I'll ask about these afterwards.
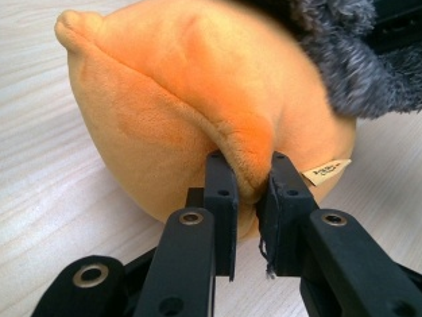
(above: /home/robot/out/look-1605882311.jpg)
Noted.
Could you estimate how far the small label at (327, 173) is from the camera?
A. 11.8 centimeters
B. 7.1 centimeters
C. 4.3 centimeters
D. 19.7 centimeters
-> A
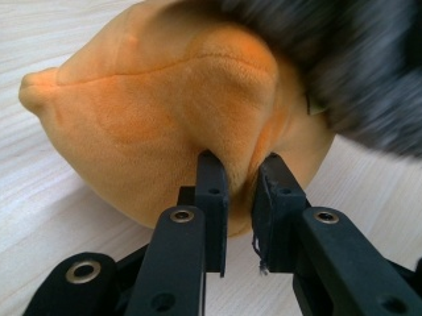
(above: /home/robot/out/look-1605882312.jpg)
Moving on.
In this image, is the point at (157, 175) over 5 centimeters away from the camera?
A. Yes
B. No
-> A
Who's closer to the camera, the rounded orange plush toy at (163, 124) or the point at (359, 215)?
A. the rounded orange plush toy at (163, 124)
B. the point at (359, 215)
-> A
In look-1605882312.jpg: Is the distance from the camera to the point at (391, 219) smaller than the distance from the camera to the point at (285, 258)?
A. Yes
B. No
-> B
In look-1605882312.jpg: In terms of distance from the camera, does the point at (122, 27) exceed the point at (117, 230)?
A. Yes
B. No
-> B
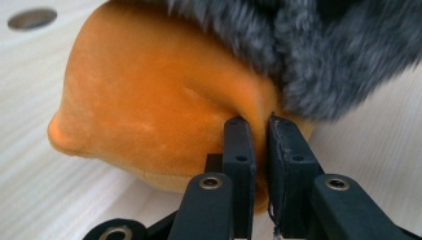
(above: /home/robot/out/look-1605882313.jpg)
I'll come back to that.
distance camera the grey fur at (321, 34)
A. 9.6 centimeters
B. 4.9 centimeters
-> A
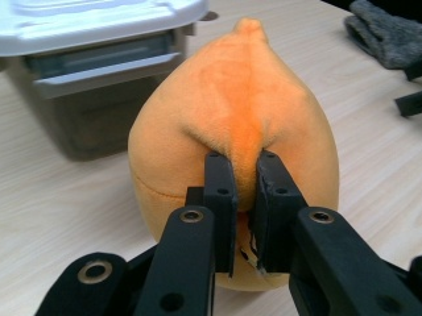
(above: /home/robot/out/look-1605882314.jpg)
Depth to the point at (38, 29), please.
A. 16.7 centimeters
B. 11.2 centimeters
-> A
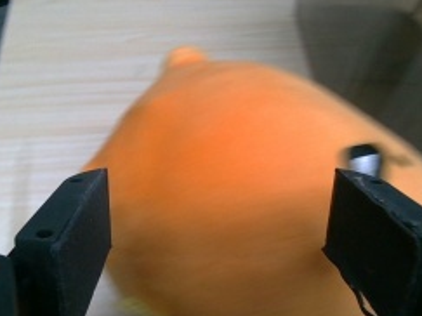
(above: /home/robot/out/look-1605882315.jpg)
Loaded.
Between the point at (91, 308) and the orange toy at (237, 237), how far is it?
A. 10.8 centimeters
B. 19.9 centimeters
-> A
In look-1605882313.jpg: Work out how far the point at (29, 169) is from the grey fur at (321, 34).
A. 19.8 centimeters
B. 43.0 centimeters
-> A
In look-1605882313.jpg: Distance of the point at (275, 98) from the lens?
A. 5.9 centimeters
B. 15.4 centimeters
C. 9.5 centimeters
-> C
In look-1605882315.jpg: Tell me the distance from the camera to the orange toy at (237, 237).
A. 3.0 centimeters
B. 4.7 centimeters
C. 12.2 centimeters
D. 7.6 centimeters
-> C
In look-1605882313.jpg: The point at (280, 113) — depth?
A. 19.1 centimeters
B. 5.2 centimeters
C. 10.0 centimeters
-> C
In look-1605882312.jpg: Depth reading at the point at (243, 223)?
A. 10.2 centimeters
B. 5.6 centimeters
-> A
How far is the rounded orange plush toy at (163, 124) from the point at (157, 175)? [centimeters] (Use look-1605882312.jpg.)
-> 2.0 centimeters
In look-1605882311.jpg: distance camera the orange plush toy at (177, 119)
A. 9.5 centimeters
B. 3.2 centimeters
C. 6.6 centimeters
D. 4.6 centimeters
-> A
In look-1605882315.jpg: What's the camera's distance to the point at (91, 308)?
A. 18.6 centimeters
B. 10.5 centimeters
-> A
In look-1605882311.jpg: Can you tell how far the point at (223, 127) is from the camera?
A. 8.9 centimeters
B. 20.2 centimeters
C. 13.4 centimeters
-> A
